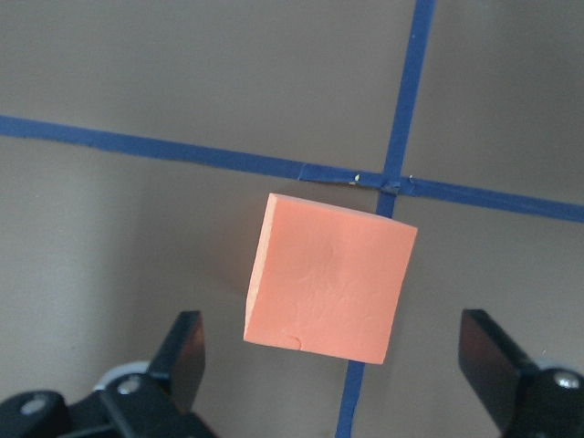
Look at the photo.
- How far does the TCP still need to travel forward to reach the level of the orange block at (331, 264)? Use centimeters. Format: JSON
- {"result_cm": 1.9}
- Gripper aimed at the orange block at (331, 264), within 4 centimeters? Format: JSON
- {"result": true}
